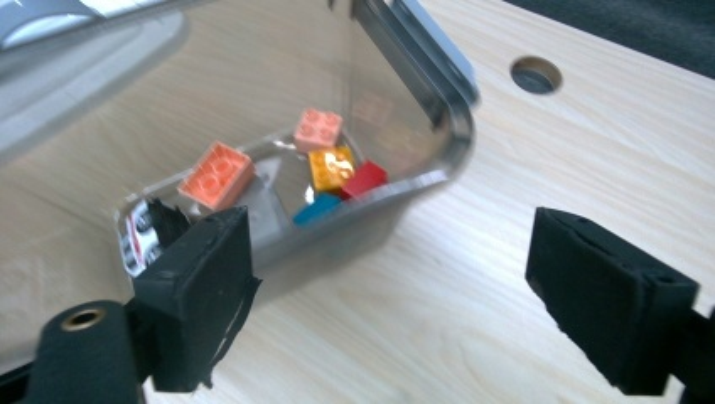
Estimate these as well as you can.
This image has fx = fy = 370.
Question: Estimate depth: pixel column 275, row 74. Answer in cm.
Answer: Its depth is about 27 cm.

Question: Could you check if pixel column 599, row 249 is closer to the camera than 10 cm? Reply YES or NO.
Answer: YES

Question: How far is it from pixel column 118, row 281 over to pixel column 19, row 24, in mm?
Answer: Close to 247 mm.

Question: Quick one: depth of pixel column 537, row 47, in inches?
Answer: Roughly 14 in.

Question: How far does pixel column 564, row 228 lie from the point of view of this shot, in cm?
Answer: That's 8 cm.

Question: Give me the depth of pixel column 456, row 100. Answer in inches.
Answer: Depth: 7 in.

